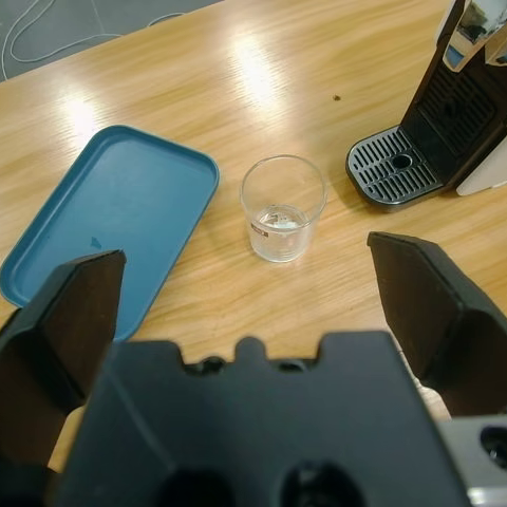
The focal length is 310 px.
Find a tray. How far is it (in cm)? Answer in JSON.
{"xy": [135, 192], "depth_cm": 36.3}
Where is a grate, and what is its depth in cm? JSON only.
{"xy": [387, 168], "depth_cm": 32.3}
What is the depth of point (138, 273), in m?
0.332
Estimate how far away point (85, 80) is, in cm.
42.7
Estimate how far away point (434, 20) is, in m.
0.416
